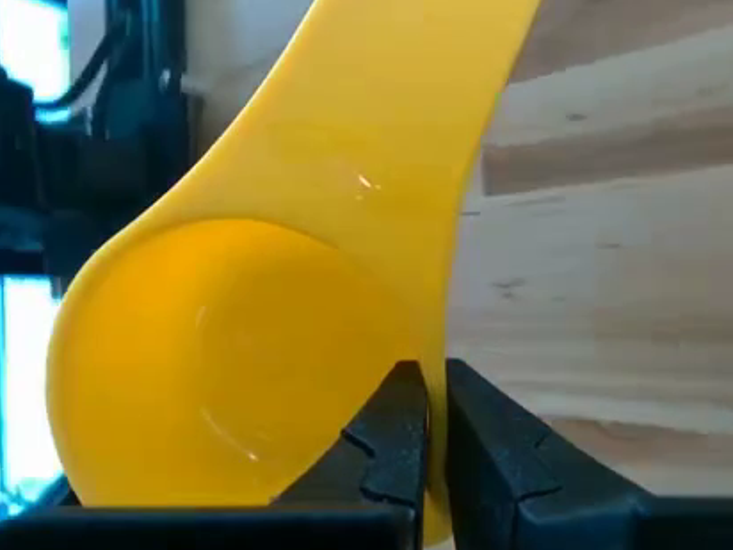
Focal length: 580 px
Is the surface at [710, 401] more than 300 mm from where the picture was taken? Write 1 for yes and 0 for no. Answer: 0
Report the depth value at the surface at [89, 159]. In mm, please. Answer in a sentence. Answer: Along the camera's viewing axis, the surface at [89, 159] is 339 mm out.
how much further back is the surface at [600, 6] compared to the surface at [232, 216]
In mm, please. Answer in a sentence. Answer: With the surface at [232, 216] set to zero depth, the surface at [600, 6] sits at 116 mm.
In this picture, how far from the camera is the surface at [162, 68] in mm? Answer in a sentence. Answer: Judging by eye, the surface at [162, 68] is 380 mm from the camera.
Is the surface at [717, 440] more in the foreground than the surface at [296, 203]? Write 1 for yes and 0 for no. Answer: 0
